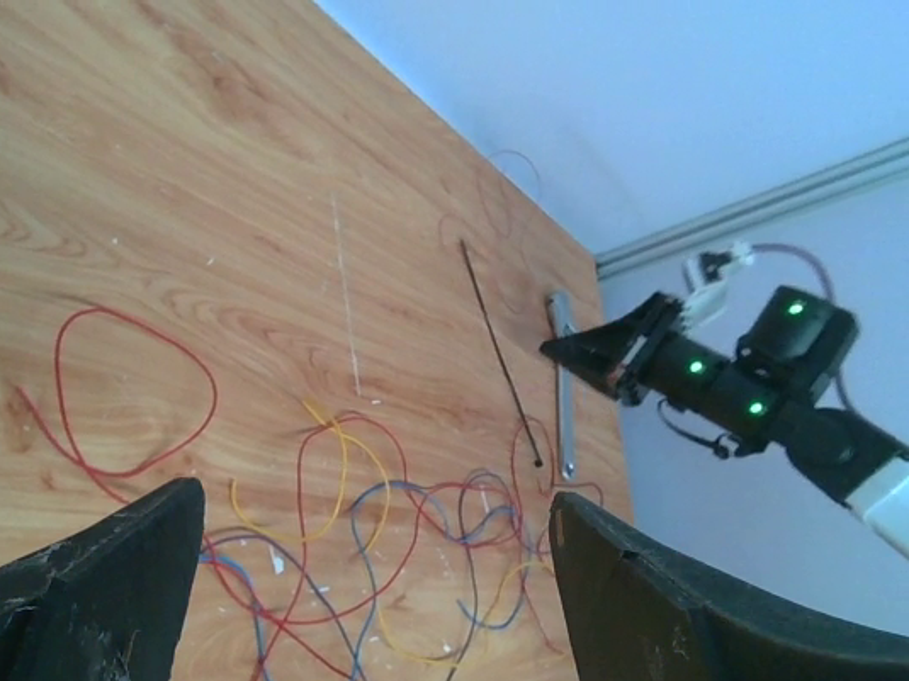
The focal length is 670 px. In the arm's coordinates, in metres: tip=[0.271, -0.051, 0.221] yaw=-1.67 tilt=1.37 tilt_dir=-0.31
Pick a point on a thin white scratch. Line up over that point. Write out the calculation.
Thin white scratch: pixel (337, 221)
Where the gripper would land: (13, 583)
Offset right in the image ~ 0.177 m
Offset up in the image ~ 0.305 m
Image right, in the arm's axes = (cos(yaw), sin(yaw)) = (cos(-1.67), sin(-1.67)) = (-0.099, -0.995)
Image up, in the arm's axes = (-sin(yaw), cos(yaw)) = (0.995, -0.099)
Move = offset right * image right + offset up * image up = 0.177 * (-0.099, -0.995) + 0.305 * (0.995, -0.099) = (0.286, -0.206) m
New position = tip + move = (0.271, -0.051) + (0.286, -0.206) = (0.557, -0.257) m
Length of the move = sqrt(0.286**2 + (-0.206)**2) = 0.352 m
Already lined up (within 0.02 m)? 0.352 >= 0.02, so no
